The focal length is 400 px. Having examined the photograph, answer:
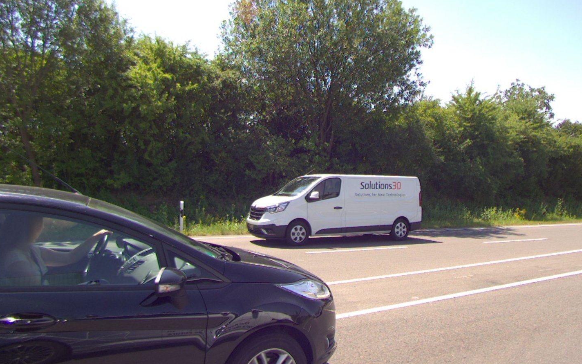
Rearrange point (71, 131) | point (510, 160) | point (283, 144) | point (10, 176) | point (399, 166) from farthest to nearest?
1. point (510, 160)
2. point (399, 166)
3. point (283, 144)
4. point (71, 131)
5. point (10, 176)

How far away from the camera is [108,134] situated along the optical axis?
59.6ft

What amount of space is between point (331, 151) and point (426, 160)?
6209mm

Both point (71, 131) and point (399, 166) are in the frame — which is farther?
point (399, 166)

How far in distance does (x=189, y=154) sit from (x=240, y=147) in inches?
105

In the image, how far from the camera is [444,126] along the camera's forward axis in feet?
84.5

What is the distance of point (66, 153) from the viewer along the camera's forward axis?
17.4 m

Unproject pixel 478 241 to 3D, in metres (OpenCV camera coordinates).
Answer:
(5.41, 1.65, 11.39)

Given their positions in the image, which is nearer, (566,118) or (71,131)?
(71,131)

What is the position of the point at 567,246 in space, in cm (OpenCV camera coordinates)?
(742, 166, 1056)

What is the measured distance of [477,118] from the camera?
83.0 feet

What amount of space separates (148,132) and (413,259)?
1447 cm

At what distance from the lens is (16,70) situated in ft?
51.2

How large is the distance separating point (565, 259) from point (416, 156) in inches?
618

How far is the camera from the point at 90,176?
1651cm

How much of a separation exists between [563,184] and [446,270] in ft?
99.4

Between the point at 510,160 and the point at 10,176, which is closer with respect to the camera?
the point at 10,176

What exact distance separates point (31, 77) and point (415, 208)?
581 inches

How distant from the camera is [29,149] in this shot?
1591 centimetres

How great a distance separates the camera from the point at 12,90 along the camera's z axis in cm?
1553

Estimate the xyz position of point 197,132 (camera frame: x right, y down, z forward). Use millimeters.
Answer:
(-4161, -2112, 18142)

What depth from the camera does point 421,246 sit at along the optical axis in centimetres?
1039

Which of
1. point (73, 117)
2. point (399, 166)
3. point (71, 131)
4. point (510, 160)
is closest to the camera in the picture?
point (73, 117)
